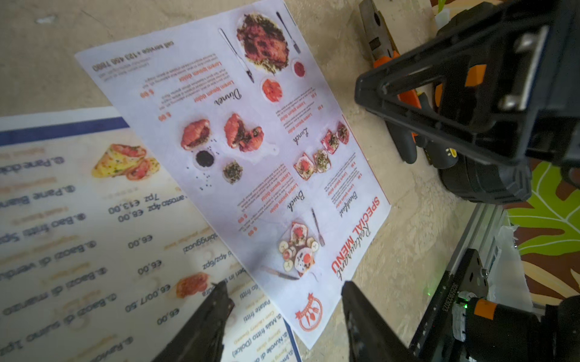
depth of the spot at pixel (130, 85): 10.3 cm.
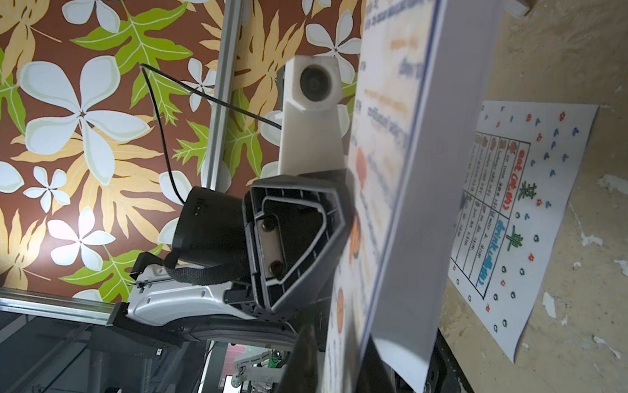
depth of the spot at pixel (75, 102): 67.5 cm.
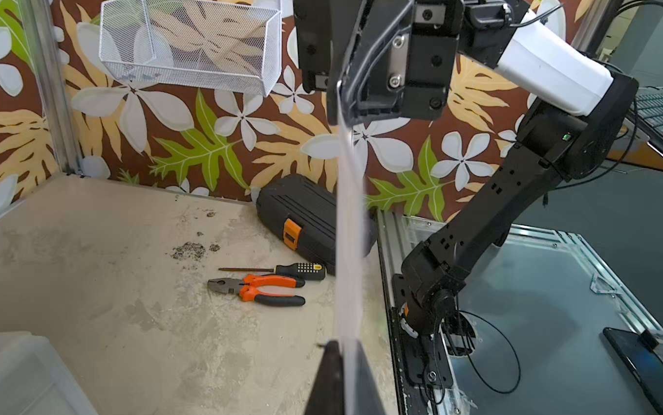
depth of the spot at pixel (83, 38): 64.6 cm.
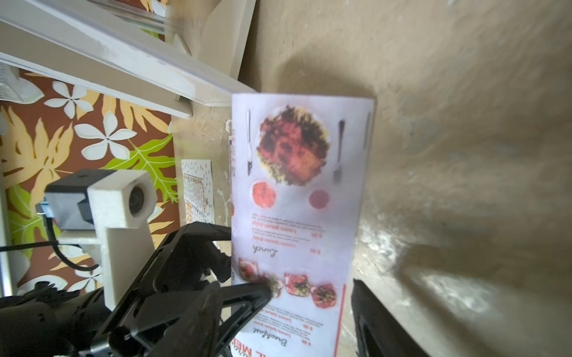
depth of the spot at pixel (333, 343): 13.4 cm.
